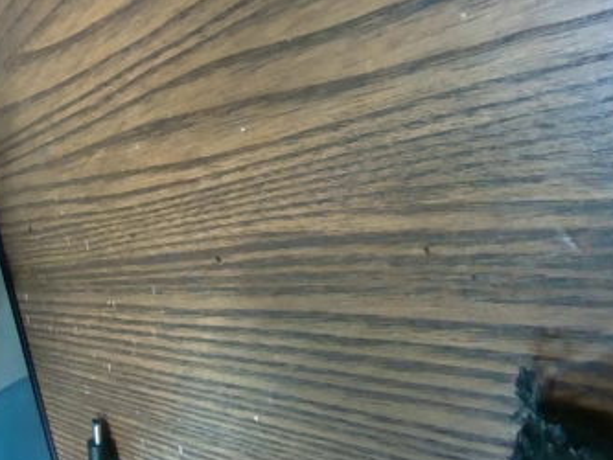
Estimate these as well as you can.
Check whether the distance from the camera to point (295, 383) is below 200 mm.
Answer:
yes
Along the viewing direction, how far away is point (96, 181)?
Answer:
Point (96, 181) sits about 174 mm away.
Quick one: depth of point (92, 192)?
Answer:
Roughly 176 mm from the viewpoint.
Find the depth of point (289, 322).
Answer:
It's 135 mm away.
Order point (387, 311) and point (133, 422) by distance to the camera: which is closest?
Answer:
That's point (387, 311).
